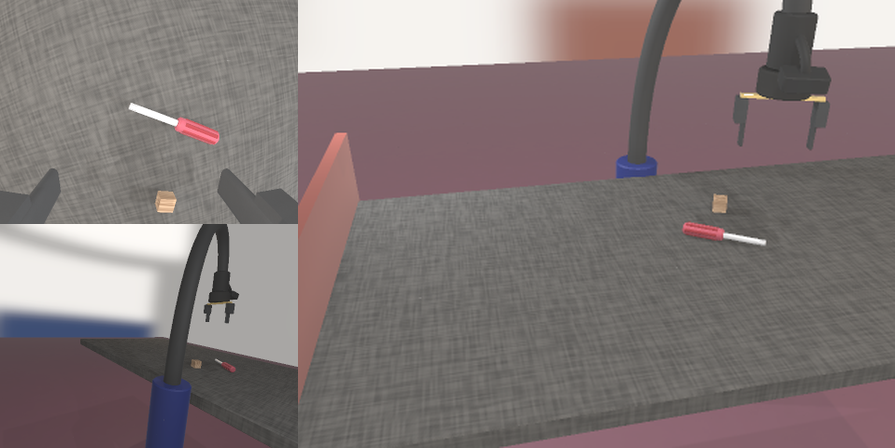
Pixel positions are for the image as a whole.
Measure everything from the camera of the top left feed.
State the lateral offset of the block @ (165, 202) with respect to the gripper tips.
It's 4.9cm to the right.
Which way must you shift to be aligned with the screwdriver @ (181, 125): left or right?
That's right.
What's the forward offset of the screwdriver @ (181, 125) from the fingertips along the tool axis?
Around 14.9cm to go.
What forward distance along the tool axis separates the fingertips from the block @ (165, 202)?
14.2cm.
